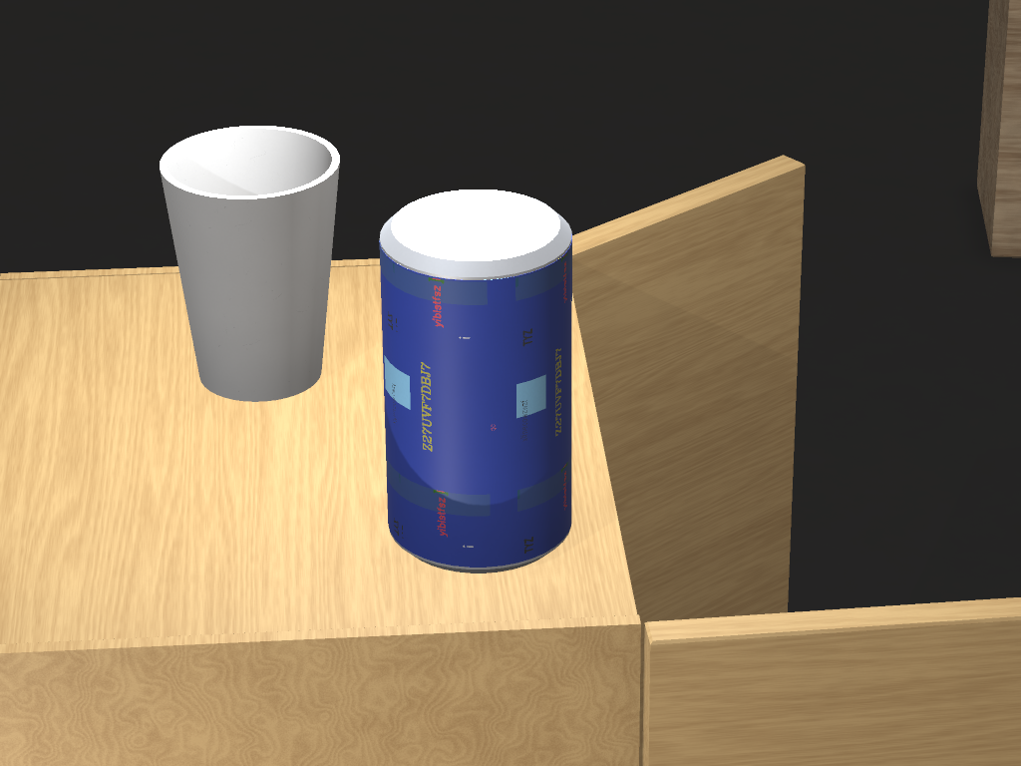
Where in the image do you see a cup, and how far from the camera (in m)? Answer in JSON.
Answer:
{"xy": [254, 254], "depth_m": 1.180}

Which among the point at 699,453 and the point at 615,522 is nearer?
the point at 615,522

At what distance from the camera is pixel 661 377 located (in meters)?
1.40

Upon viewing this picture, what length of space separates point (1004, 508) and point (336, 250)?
1.07 meters

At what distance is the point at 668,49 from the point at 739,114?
10.77 inches

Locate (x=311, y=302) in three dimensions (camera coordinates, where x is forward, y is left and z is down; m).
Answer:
(1.205, 0.076, -0.031)

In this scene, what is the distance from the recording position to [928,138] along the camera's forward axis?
15.006 ft

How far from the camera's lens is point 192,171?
121.7 centimetres

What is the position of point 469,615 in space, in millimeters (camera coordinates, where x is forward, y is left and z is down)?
(1080, 14, 80)

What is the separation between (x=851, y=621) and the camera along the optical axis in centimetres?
107.5

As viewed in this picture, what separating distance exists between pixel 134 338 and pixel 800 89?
3.55 meters

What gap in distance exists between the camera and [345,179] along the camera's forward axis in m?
4.46

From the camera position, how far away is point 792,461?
1.49 meters

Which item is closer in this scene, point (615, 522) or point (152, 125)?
point (615, 522)

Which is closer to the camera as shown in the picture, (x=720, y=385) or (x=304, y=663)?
(x=304, y=663)

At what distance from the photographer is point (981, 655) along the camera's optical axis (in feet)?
3.55

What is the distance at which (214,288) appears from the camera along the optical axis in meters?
1.19

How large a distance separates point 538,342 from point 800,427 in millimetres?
2765
